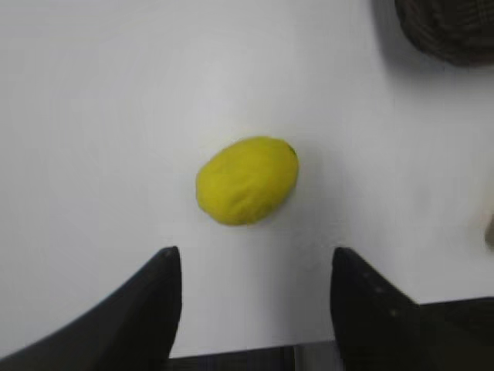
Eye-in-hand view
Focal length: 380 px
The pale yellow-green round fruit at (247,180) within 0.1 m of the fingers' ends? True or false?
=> false
